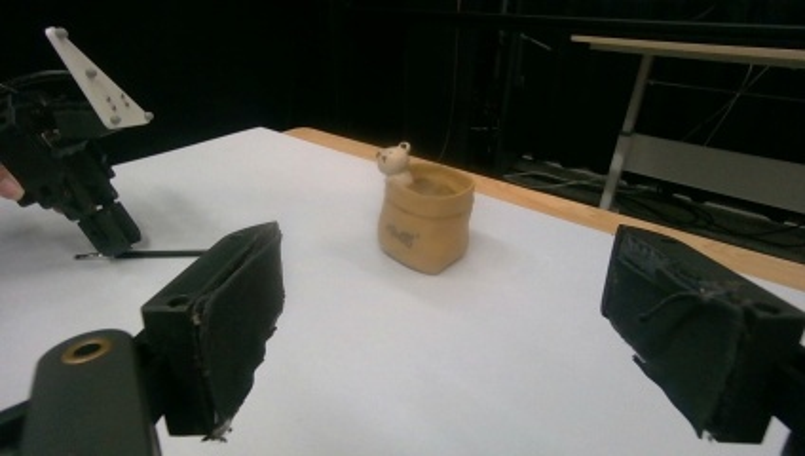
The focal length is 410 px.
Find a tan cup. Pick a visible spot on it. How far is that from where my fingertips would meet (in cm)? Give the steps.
Where the fingertips would meet: at (434, 259), depth ~ 11.2 cm
Tan cup: at (424, 223), depth ~ 33.9 cm
Ahead = object depth - fingertip depth = 33.9 - 11.2 = 22.7 cm
Right of the fingertips ~ 1.0 cm
Down from the fingertips ~ -1.3 cm
Distance = sqrt(ahead**2 + right**2 + down**2) = sqrt(22.7**2 + 1.0**2 + (-1.3)**2) = 22.8 cm
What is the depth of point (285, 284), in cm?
35.1
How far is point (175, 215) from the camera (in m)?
0.448
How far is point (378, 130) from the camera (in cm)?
176.9
